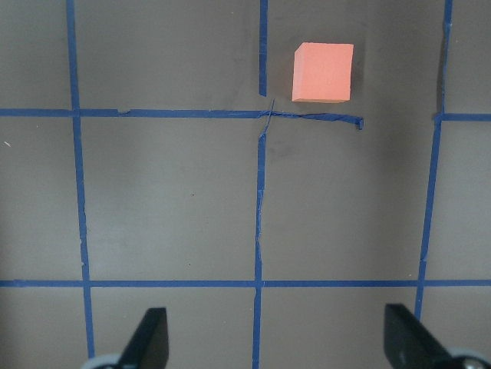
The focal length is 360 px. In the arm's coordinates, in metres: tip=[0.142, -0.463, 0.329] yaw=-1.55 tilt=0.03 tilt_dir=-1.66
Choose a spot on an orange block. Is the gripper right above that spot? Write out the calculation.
Orange block: at (323, 64)
Where the gripper would land: (250, 202)
Offset right in the image ≈ 0.085 m
Offset up in the image ≈ 0.164 m
Image right, in the arm's axes = (cos(yaw), sin(yaw)) = (cos(-1.55), sin(-1.55)) = (0.021, -1.000)
Image up, in the arm's axes = (-sin(yaw), cos(yaw)) = (1.000, 0.021)
Move = offset right × image right + offset up × image up = 0.085 × (0.021, -1.000) + 0.164 × (1.000, 0.021) = (0.166, -0.082) m
New position = tip + move = (0.142, -0.463) + (0.166, -0.082) = (0.308, -0.545) m
Length of the move = √(0.166² + (-0.082)²) = 0.185 m
Lined up (within 0.02 m)? 0.185 ≥ 0.02, so no
